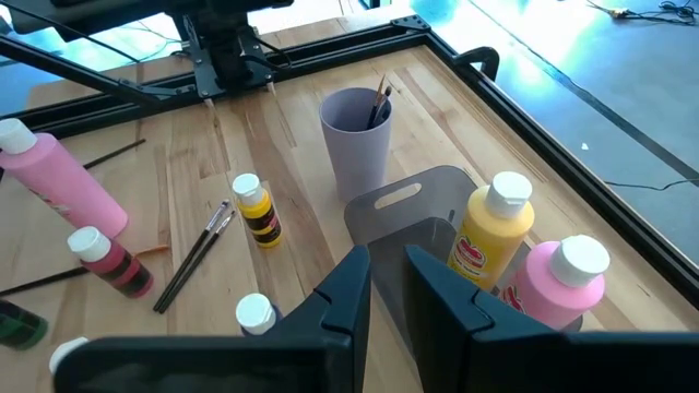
Prompt: To get to the purple cup, must the yellow bottle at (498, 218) move right or left in the picture?
Response: left

Prompt: Vertically in the frame, which direction is the yellow bottle from the purple cup: down or up?
Response: down

Prompt: Determine whether a 0.2 m forward translation of the gripper moves the fingertips beyond the point level with the purple cup.
Response: no

